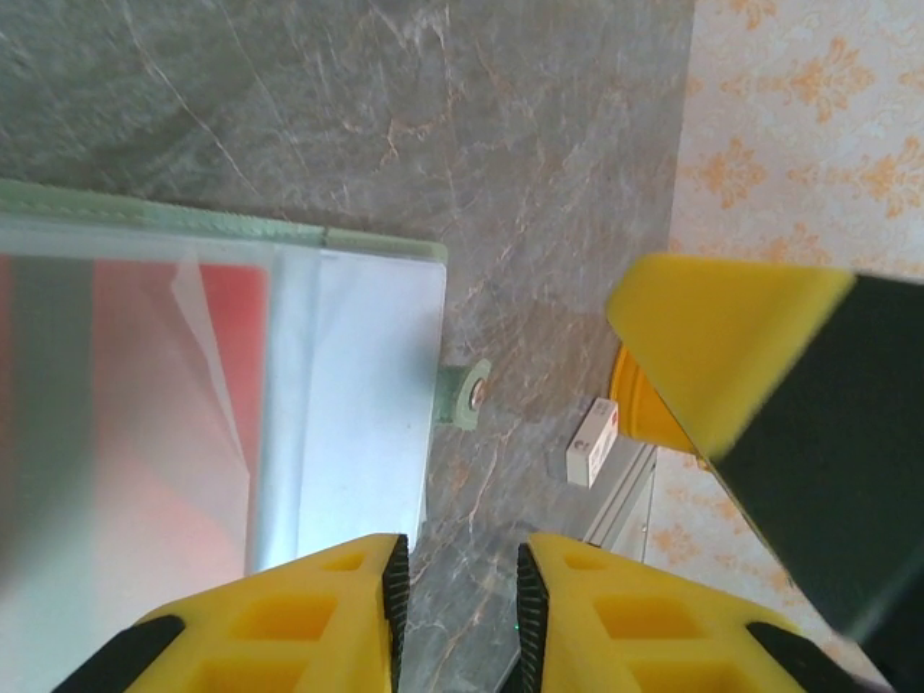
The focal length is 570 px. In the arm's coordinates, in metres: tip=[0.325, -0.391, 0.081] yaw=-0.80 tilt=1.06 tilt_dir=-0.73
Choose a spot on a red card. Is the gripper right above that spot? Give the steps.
Red card: at (217, 325)
Going straight down, the gripper lands at: (200, 452)
Offset right in the image ~ 0.010 m
Offset up in the image ~ 0.027 m
Image right, in the arm's axes = (cos(yaw), sin(yaw)) = (cos(-0.80), sin(-0.80)) = (0.697, -0.717)
Image up, in the arm's axes = (-sin(yaw), cos(yaw)) = (0.717, 0.697)
Move = offset right * image right + offset up * image up = 0.010 * (0.697, -0.717) + 0.027 * (0.717, 0.697) = (0.026, 0.012) m
Goal = tip + move = (0.325, -0.391) + (0.026, 0.012) = (0.351, -0.379) m
Distance to move = sqrt(0.026**2 + 0.012**2) = 0.029 m
Lined up (within 0.02 m)? 0.029 >= 0.02, so no
